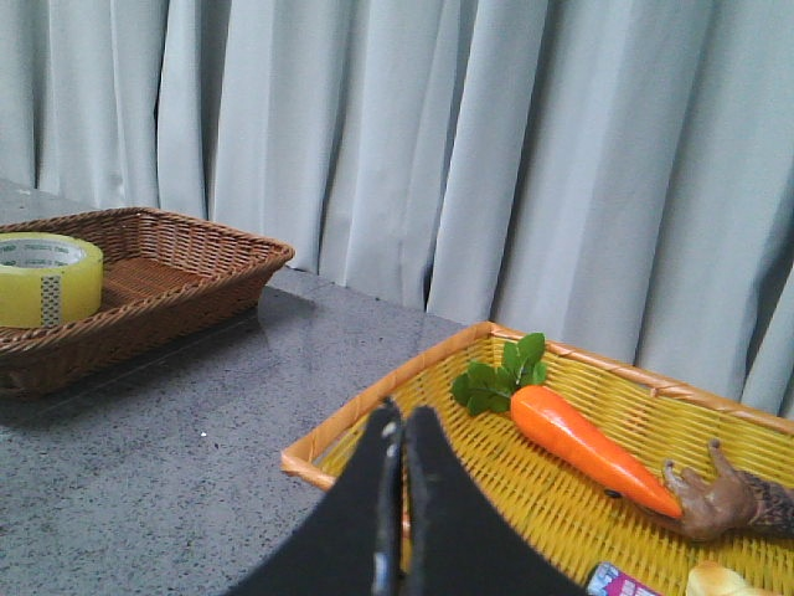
**Question:** Counting the carrot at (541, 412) and the tape, how many lie further right in the image than the tape: none or one?
**Answer:** One

**Question:** From the camera's view, the space between the tape and the carrot lies on which side of the tape, left or right?
**Answer:** Right

